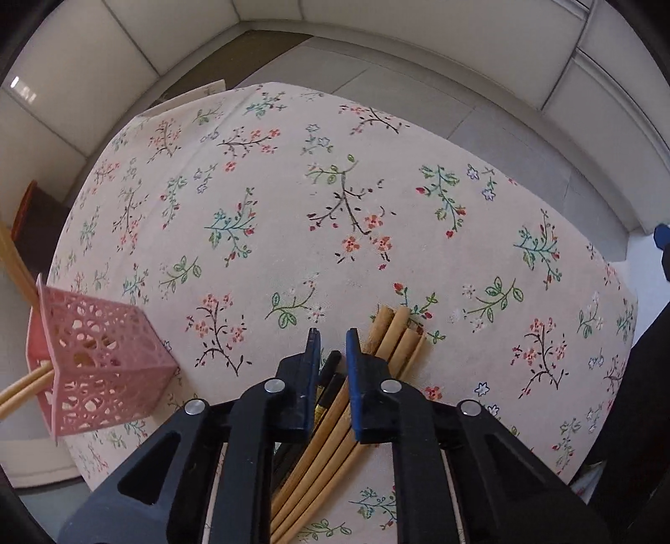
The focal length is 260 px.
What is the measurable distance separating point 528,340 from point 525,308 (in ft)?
0.070

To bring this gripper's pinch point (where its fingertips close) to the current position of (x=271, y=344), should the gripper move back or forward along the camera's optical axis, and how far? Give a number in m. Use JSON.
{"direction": "forward", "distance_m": 0.019}

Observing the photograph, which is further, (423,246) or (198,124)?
(198,124)

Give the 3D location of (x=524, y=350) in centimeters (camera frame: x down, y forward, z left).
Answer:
(4.9, 12.7, -12.1)

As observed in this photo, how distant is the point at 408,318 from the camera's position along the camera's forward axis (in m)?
0.143

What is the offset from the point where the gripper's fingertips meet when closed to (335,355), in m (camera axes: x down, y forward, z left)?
(0.011, 0.010, 0.000)

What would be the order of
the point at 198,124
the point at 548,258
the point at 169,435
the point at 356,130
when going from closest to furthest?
the point at 169,435, the point at 548,258, the point at 356,130, the point at 198,124

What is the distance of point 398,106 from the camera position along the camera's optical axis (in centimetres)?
48.9

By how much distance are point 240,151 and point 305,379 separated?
0.184 meters

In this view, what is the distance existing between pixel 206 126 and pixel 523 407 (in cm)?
35.4

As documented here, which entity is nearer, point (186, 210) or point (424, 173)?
point (424, 173)

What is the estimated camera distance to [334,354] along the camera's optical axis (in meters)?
0.141

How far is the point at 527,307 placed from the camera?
0.433 feet

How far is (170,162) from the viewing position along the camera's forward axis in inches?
7.86

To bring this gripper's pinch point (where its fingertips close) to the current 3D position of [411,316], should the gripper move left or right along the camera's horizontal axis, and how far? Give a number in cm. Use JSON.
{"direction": "right", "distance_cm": 4.4}

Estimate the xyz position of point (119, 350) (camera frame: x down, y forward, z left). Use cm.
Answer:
(4.7, 11.1, 13.2)

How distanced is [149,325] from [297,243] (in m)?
0.136

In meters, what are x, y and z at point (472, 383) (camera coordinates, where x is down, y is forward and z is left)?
(0.066, 0.128, -0.082)

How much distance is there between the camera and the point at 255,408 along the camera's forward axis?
67mm

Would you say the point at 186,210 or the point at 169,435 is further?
the point at 186,210

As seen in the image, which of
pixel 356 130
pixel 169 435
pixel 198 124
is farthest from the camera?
pixel 198 124

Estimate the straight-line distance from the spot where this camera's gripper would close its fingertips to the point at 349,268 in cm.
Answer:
4.5

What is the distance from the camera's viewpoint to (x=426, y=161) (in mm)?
162

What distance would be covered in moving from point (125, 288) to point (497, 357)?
29.5 cm

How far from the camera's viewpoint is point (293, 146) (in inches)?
7.04

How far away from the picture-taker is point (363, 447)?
126 millimetres

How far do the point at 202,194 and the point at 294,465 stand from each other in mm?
210
